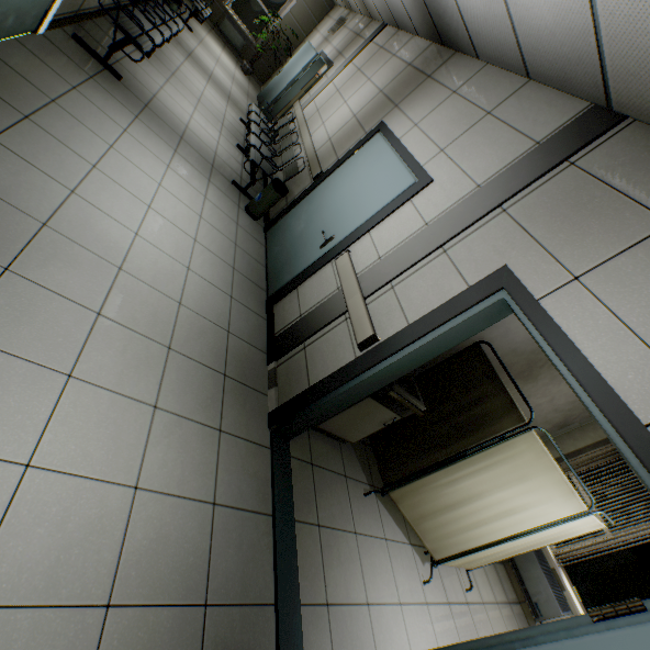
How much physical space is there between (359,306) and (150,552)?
6.84ft

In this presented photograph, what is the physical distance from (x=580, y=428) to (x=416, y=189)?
5.10m

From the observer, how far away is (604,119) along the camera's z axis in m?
2.29

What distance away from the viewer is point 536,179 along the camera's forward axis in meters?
2.42

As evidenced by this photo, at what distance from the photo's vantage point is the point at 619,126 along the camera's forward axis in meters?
2.21

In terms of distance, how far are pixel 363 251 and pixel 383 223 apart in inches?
13.6

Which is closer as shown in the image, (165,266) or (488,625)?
(165,266)

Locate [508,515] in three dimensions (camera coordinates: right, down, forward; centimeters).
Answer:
(172, 178, 324)

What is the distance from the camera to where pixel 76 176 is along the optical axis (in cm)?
283

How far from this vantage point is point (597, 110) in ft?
7.73

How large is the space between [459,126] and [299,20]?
10.9m

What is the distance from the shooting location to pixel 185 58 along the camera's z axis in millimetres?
6877

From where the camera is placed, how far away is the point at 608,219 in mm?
1966

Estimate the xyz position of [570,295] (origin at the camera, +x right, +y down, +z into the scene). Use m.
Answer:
(1.36, -0.16, 1.90)

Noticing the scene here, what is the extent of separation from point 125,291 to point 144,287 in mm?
180

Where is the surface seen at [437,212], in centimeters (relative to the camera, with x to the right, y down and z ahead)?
(96, -96, 296)

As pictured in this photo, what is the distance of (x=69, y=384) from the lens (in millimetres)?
1937

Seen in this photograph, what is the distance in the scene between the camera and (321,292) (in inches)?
138

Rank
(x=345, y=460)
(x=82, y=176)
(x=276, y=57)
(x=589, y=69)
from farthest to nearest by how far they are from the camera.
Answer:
(x=276, y=57)
(x=345, y=460)
(x=82, y=176)
(x=589, y=69)

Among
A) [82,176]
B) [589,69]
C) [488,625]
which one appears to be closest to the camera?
[589,69]

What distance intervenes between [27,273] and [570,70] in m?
3.79

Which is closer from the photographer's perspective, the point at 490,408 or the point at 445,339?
the point at 445,339

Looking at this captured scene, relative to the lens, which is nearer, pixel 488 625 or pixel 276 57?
pixel 488 625
